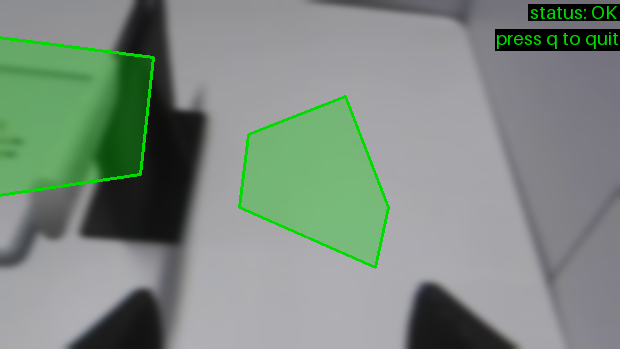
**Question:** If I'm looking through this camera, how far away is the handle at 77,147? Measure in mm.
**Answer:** I'd say 267 mm.

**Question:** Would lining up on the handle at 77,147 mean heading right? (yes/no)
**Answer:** No.

